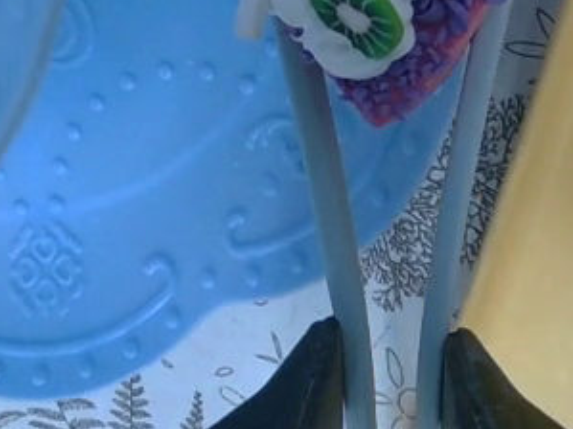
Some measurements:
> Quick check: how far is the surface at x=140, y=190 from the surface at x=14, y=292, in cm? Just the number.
4.3
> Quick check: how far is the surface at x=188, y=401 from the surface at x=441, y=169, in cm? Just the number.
9.5
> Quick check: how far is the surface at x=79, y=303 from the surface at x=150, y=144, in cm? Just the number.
4.4
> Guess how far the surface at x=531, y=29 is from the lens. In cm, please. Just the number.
16.6
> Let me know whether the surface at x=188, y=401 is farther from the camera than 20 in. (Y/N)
N
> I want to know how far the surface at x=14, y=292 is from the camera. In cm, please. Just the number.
21.2
